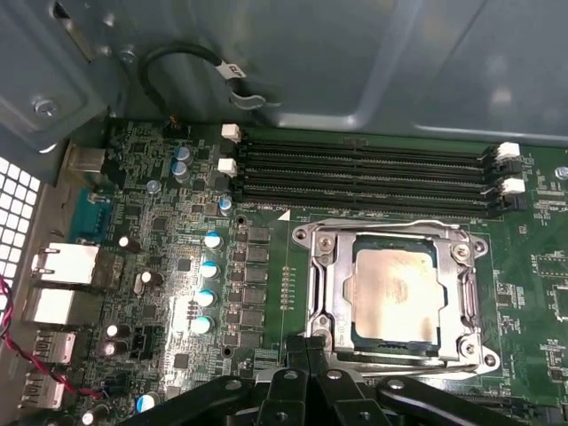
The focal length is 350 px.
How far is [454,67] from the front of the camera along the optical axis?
0.501 feet

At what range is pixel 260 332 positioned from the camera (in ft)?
0.558

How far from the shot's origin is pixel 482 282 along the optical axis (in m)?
0.179

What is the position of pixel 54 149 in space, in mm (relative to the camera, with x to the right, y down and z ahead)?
(-104, -31, 160)

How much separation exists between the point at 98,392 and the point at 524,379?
193 millimetres

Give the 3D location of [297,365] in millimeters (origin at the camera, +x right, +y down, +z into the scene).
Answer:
(6, 53, 126)

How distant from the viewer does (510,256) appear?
183 mm

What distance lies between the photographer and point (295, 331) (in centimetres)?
17.1

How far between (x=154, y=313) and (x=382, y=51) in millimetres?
160

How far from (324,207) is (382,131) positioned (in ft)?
0.190

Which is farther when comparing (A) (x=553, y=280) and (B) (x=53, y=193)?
(A) (x=553, y=280)

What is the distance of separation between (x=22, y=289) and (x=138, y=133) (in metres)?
0.101

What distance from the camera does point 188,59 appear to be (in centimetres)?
15.9

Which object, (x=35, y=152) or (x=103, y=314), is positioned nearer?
(x=35, y=152)

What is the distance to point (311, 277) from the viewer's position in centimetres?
17.5

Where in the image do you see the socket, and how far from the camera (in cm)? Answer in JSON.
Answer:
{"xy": [395, 293], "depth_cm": 16.9}

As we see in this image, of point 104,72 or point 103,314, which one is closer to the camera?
point 104,72

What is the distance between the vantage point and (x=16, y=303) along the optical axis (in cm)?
14.1
